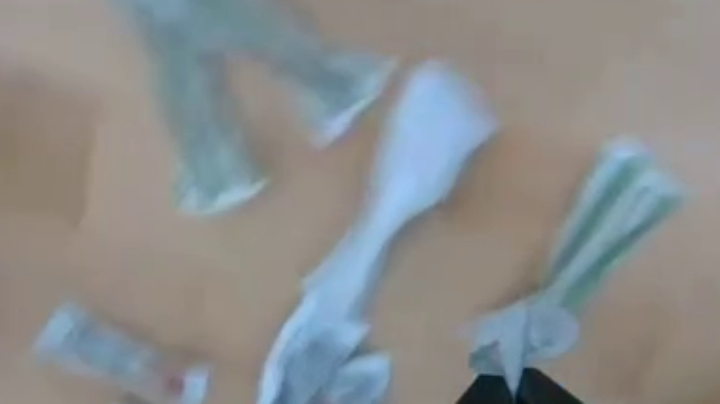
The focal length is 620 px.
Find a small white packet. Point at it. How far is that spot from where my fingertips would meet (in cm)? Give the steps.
Where the fingertips would meet: pixel (505, 392), depth: about 10.9 cm
Small white packet: pixel (82, 342), depth: about 23.3 cm
Ahead = object depth - fingertip depth = 23.3 - 10.9 = 12.4 cm
Right of the fingertips: about -14.9 cm
Down from the fingertips: about 0.2 cm
Straight-line distance = sqrt(ahead^2 + right^2 + down^2) = sqrt(12.4^2 + (-14.9)^2 + 0.2^2) = 19.4 cm
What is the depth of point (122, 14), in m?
0.199
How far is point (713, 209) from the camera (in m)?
0.218
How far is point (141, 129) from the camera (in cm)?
21.0
